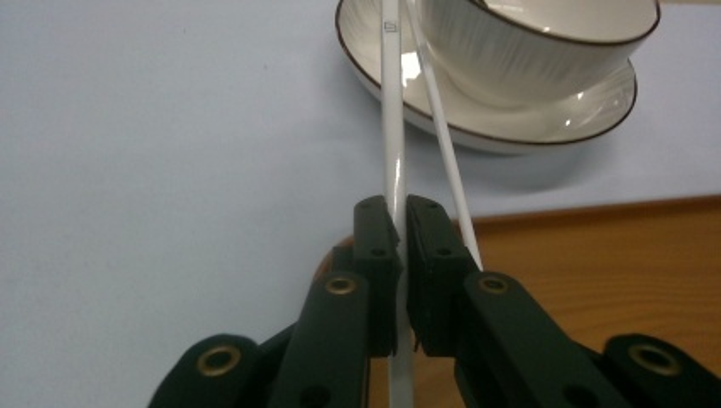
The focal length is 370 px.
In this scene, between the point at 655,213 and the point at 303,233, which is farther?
the point at 655,213

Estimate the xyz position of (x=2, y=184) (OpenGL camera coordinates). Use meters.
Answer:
(-0.155, 0.009, -0.159)

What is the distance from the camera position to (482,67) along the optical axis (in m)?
0.175

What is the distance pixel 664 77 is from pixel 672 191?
0.122 meters

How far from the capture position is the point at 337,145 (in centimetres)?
19.8

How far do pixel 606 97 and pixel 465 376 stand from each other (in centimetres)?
20.9

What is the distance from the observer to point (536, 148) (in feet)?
0.578

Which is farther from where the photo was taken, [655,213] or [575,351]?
[655,213]

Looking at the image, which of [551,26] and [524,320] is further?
[551,26]

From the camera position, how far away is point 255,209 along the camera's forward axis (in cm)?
16.9

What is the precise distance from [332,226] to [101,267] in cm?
9.4

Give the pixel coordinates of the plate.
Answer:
(374, 63)

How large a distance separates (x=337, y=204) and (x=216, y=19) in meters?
0.167

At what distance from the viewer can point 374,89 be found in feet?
0.614

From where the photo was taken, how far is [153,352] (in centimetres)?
13.0

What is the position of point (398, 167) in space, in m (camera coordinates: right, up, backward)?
(0.010, 0.009, -0.094)

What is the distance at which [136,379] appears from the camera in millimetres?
125

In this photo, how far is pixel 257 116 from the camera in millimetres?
202
